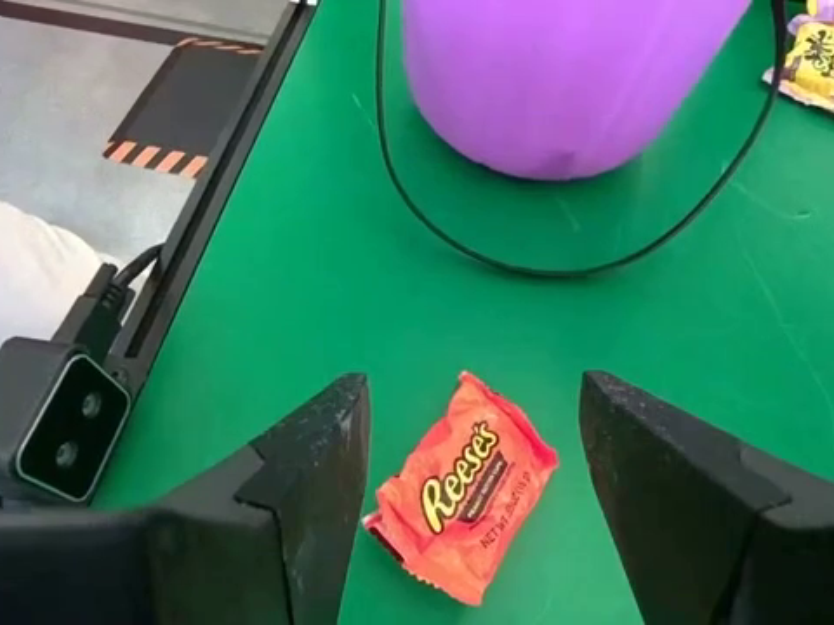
The left/right gap between the gripper fingers and the purple bucket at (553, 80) measures 45 mm to the right.
From the end effector fingertips to the orange packet it is 104 mm.
To be level with the purple bucket, the gripper must still advance 154 mm.
